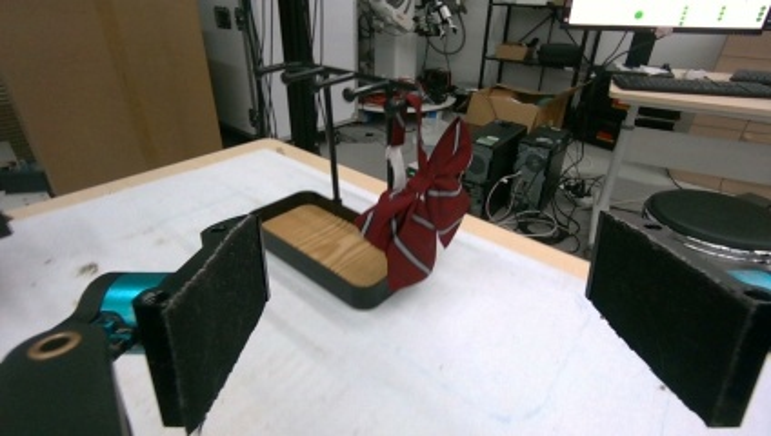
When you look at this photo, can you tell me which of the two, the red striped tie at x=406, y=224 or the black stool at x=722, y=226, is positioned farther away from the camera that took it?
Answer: the black stool
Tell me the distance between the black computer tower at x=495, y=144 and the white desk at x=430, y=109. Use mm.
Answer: around 1409 mm
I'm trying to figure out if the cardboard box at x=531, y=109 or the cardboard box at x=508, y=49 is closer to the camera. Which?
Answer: the cardboard box at x=531, y=109
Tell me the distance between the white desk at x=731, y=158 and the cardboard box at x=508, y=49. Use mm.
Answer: around 1760 mm
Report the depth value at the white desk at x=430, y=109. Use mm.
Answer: around 2933 mm
